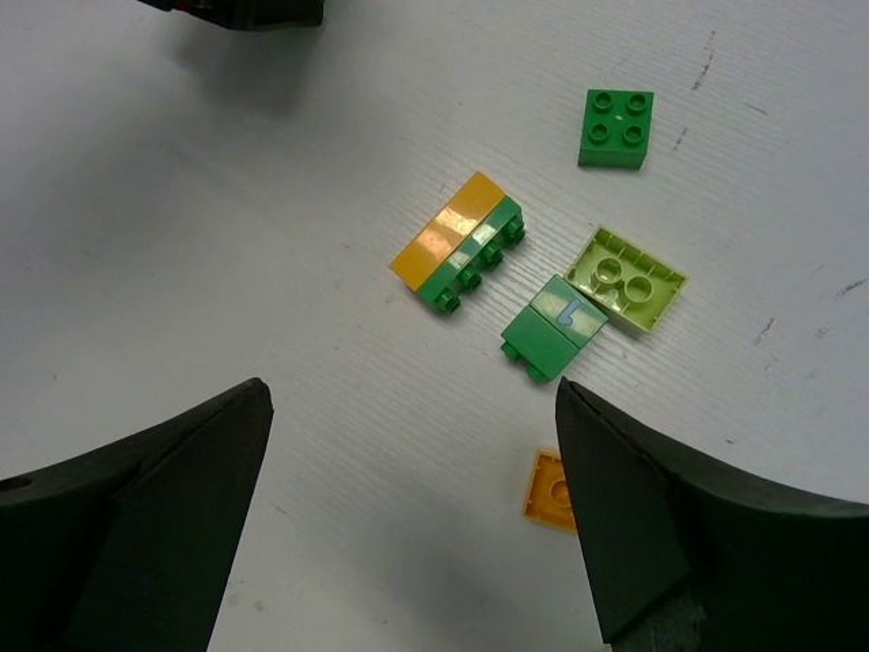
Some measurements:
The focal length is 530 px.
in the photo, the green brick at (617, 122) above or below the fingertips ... above
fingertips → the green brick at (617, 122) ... 0.186 meters
